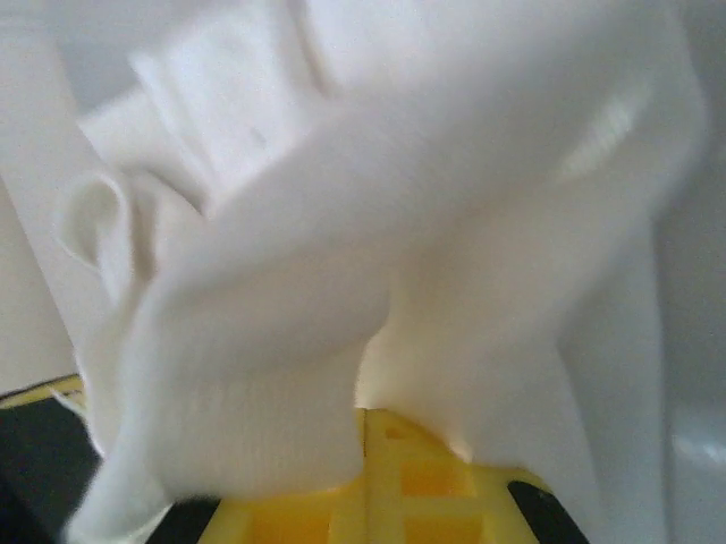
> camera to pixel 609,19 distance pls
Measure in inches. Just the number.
2.6
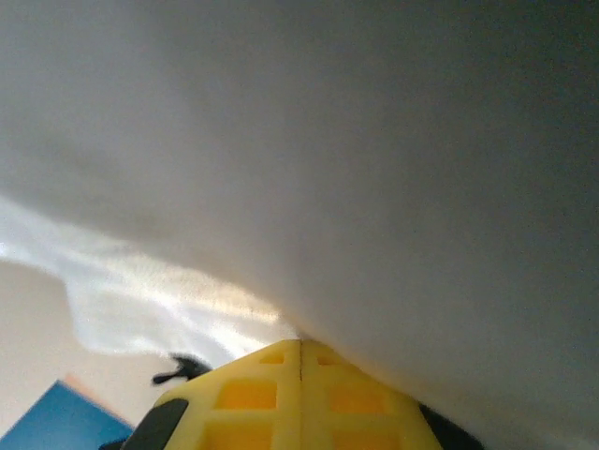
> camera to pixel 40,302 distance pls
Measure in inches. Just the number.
20.9
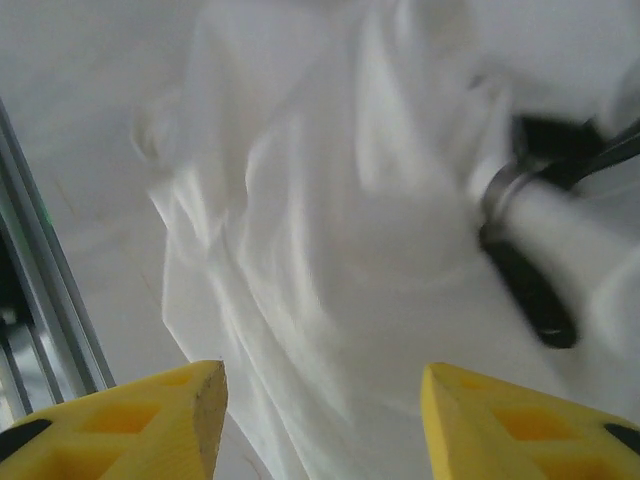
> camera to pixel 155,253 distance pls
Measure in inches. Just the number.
9.9
